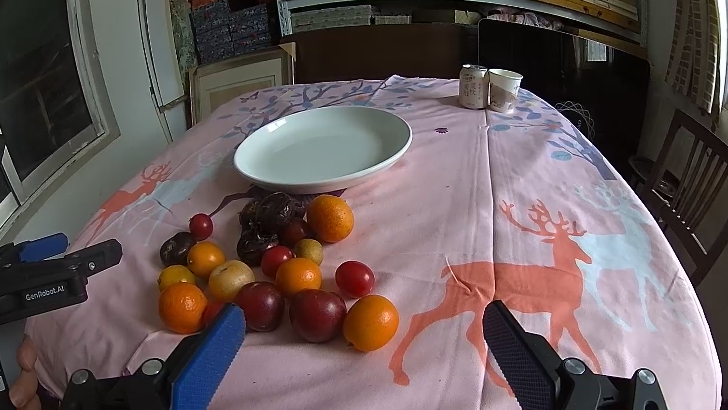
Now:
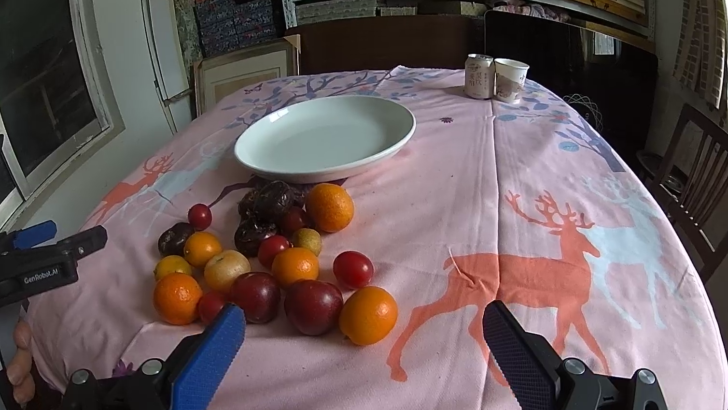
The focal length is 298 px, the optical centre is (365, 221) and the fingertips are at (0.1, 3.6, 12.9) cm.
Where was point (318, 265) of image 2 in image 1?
[320, 275]
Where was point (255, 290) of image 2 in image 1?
[260, 299]
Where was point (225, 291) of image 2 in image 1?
[230, 300]
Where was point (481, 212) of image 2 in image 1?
[476, 222]
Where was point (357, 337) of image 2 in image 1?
[360, 343]
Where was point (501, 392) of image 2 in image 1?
[499, 393]
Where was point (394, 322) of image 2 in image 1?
[395, 328]
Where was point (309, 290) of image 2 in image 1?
[313, 299]
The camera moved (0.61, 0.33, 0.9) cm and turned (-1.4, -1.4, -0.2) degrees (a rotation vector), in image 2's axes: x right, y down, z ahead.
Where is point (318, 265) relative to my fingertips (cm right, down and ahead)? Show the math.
Same point in image 1: (320, 275)
Lens distortion: small
With the camera's turn undone = (320, 275) rotated by (1.4, 1.4, 0.2) degrees = (327, 267)
Disparity in x = 327 - 318 = 9 px, too small to triangulate
Depth by eye ≈ 22.8 cm
Right of the camera ≈ -3.7 cm
Down from the camera ≈ 3.5 cm
Offset = (right, down, depth) - fingertips = (-3.7, 3.5, 22.8) - (0.1, 3.6, 12.9) = (-3.8, -0.1, 9.9) cm
Between the fingers? no
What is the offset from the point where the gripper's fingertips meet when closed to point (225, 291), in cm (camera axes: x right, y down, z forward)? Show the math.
Same point in image 1: (230, 300)
Lens distortion: significant, but it mostly cancels in the depth
With the camera's turn undone = (230, 300) rotated by (1.4, 1.4, 0.2) degrees = (239, 291)
Disparity in x = 239 - 225 = 14 px
Pixels from centre = 239 - 365 = -126 px
Depth = (focal length × move right - pixels from centre × move ahead) / disparity = (298 × 0.61 - (-126) × 0.9) / 14 = (181.78 - (-113.4)) / 14 = 295.18 / 14 = 21.1 cm
Right of the camera ≈ -11.0 cm
Down from the camera ≈ 5.5 cm
Offset = (right, down, depth) - fingertips = (-11.0, 5.5, 21.1) - (0.1, 3.6, 12.9) = (-11.1, 1.9, 8.2) cm
Between the fingers? no
